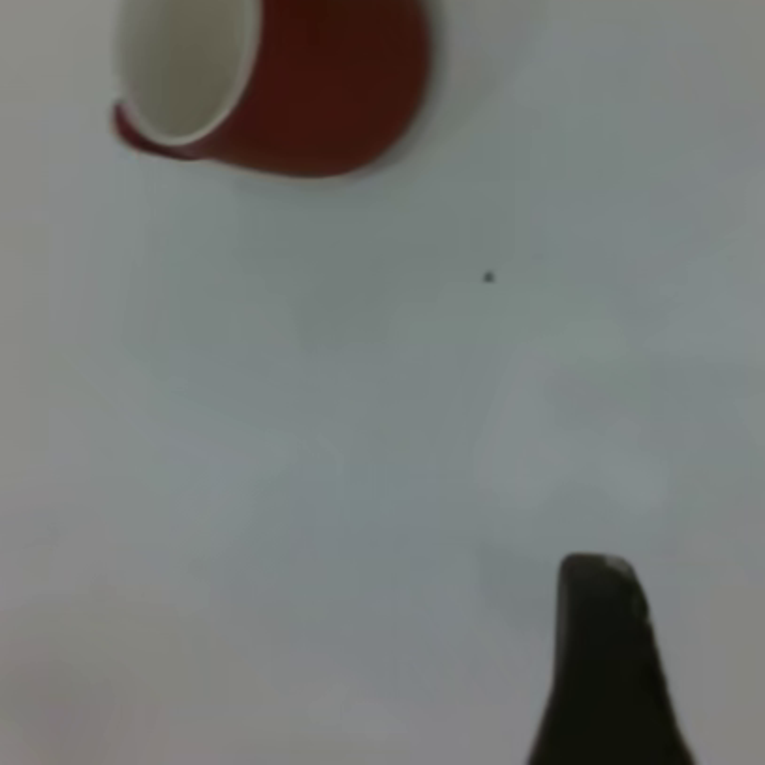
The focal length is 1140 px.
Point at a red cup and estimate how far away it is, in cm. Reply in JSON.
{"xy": [273, 32], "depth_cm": 36.1}
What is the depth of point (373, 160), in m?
0.436
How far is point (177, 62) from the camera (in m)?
0.411
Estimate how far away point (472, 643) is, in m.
0.417
